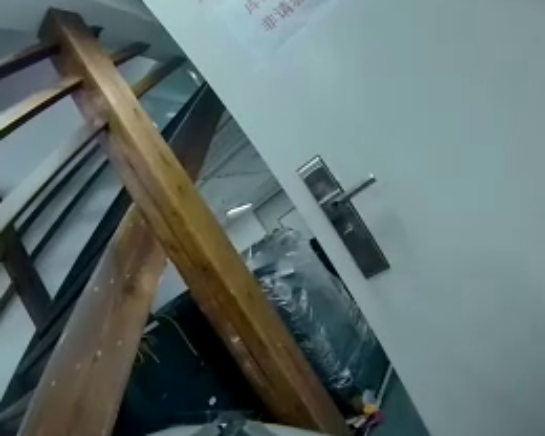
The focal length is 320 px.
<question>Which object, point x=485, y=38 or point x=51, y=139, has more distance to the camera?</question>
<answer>Point x=51, y=139.</answer>
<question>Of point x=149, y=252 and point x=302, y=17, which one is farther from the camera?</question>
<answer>My answer is point x=149, y=252.</answer>
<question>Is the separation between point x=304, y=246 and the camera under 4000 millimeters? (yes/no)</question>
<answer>Yes.</answer>
